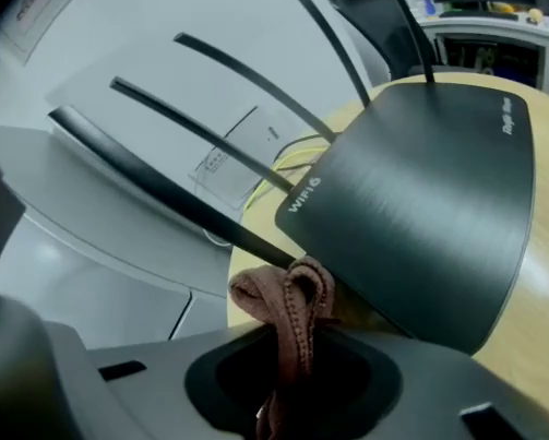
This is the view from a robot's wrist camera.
How do the surface at [302, 276] and the surface at [301, 129] compare, which is closer to the camera? The surface at [302, 276], by the look of it.
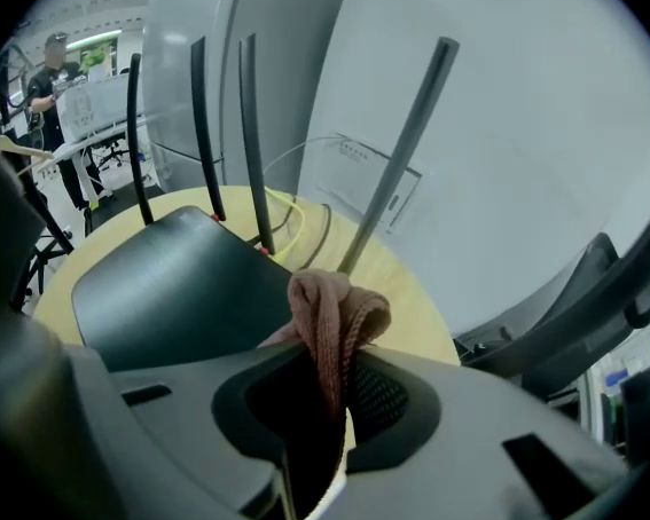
How do the surface at [452, 239] and the brownish-pink cloth at pixel [330, 314] compare, which is closer to the camera? The brownish-pink cloth at pixel [330, 314], by the look of it.
